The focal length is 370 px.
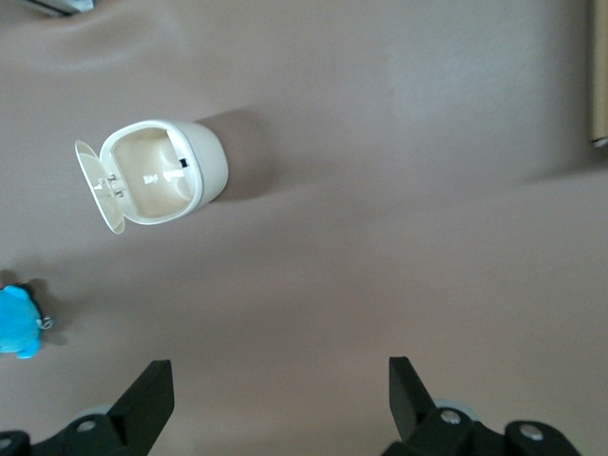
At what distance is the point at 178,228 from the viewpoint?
641mm

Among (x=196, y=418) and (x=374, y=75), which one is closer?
(x=374, y=75)

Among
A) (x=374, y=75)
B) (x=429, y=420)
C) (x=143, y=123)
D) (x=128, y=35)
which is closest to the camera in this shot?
(x=429, y=420)

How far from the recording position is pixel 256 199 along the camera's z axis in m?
0.60

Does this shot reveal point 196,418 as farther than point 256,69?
Yes

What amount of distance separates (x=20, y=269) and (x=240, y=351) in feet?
1.54

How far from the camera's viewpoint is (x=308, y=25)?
1.707 ft

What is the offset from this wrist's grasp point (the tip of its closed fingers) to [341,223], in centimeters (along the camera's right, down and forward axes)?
(6.3, -6.1, 44.0)

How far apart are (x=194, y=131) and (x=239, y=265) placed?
0.25 m

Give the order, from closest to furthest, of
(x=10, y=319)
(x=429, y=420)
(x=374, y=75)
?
(x=429, y=420) < (x=374, y=75) < (x=10, y=319)

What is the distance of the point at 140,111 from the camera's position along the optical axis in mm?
592

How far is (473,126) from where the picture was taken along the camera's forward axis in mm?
525

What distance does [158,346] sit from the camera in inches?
28.32

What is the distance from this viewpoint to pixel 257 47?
538 millimetres

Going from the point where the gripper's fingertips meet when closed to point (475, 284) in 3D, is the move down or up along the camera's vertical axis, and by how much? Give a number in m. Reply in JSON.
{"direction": "down", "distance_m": 0.037}

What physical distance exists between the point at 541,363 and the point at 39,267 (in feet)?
3.08

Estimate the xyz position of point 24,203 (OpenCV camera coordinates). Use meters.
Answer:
(-0.529, -0.046, 0.674)

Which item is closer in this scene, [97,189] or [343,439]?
[97,189]

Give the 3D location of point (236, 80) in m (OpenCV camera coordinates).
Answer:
(-0.110, -0.227, 0.556)

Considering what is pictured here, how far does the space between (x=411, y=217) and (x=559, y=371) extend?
0.37 meters

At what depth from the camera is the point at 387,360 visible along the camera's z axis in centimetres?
65.2

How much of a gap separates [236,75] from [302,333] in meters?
0.45

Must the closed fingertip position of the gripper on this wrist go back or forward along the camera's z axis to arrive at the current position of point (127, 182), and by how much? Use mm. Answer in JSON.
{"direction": "forward", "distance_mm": 339}

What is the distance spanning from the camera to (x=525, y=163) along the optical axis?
52.9 cm

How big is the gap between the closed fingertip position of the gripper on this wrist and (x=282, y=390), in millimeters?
610

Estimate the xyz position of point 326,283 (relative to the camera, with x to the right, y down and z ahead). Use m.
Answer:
(0.031, 0.094, 0.628)

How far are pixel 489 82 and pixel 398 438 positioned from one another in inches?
25.19
